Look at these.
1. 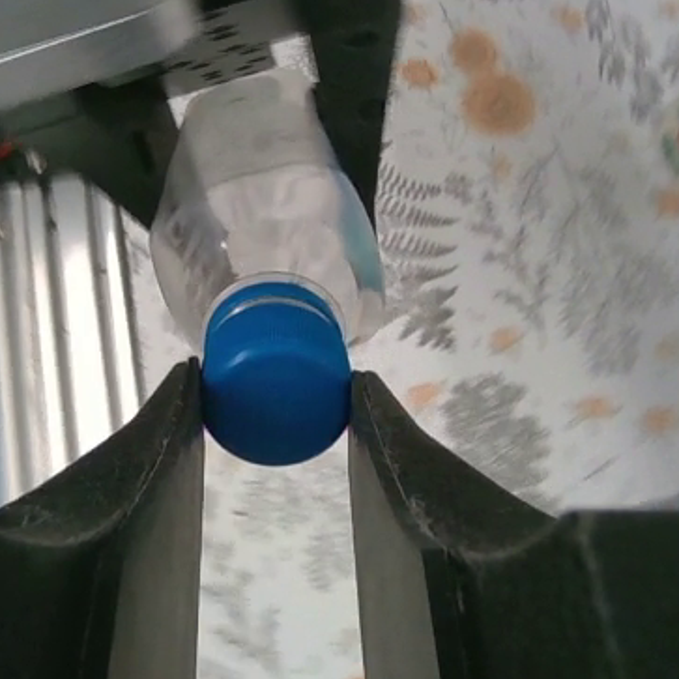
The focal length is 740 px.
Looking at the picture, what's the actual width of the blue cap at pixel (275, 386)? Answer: Approx. 2.7 cm
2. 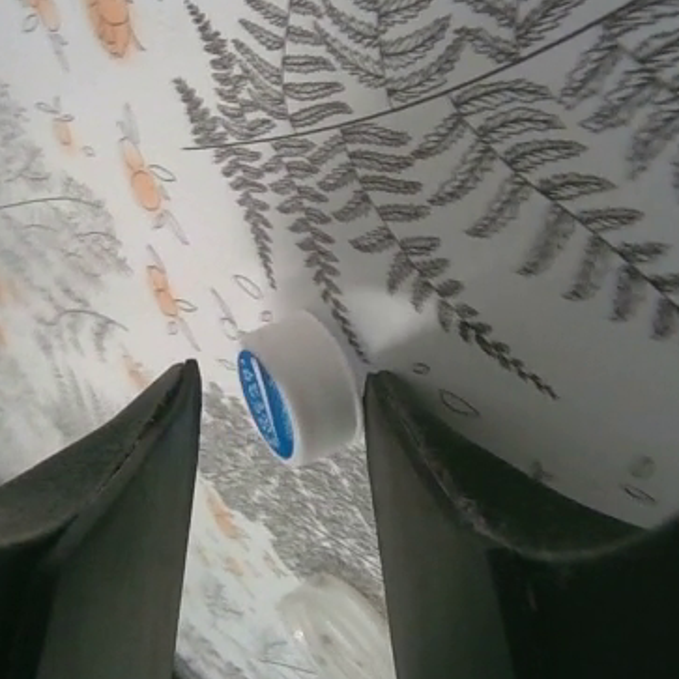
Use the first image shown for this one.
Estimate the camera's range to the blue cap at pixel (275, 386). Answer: Approx. 13.6 cm
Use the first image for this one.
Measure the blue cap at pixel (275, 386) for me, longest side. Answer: Approx. 3.9 cm
